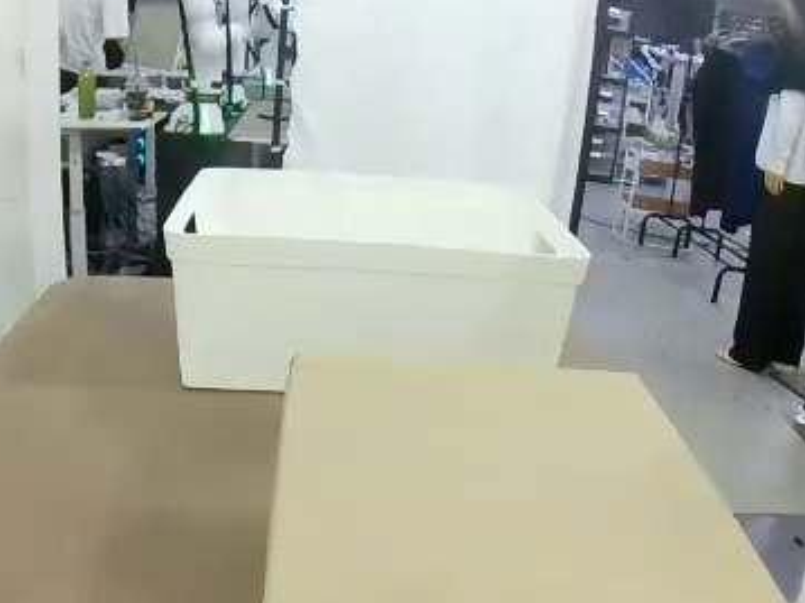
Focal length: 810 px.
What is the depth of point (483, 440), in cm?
40.1
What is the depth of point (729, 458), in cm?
249.0
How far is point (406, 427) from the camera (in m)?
0.409
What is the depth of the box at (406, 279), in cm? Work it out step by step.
True size ≈ 33.3 cm
Edge pixels: (176, 279), (584, 279)
Size in pixels = 584 − 176 = 408 px
Distance = focal length × true size ÷ size in pixels = 810 × 33.3 ÷ 408 = 66.1 cm
